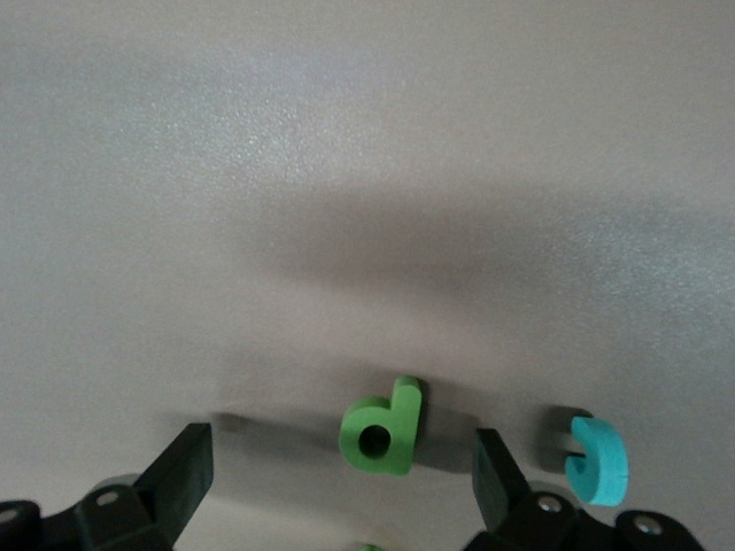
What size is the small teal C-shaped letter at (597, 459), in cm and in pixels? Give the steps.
Physical span ≈ 2.5 cm
Opposite edges: (593, 504), (602, 420)
Apparent span = √((602 - 593)² + (504 - 420)²) = 84 px
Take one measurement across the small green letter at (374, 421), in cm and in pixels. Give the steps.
Physical span ≈ 2.4 cm
Opposite edges: (343, 417), (417, 428)
Apparent span = √((417 - 343)² + (428 - 417)²) = 75 px
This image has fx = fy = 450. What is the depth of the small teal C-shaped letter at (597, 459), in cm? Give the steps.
Depth = focal length × physical span / apparent span = 450 × 2.5 / 84 = 13.4 cm
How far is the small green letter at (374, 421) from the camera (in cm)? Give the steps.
Depth = focal length × physical span / apparent span = 450 × 2.4 / 75 = 14.4 cm
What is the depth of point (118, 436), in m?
0.156
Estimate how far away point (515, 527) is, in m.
0.096
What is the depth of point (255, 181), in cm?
13.8
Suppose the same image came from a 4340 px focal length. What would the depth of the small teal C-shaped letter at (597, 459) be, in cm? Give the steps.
Depth = focal length × physical span / apparent span = 4340 × 2.5 / 84 = 129.2 cm
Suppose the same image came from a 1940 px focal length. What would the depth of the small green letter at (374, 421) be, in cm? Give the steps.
Depth = focal length × physical span / apparent span = 1940 × 2.4 / 75 = 62.1 cm
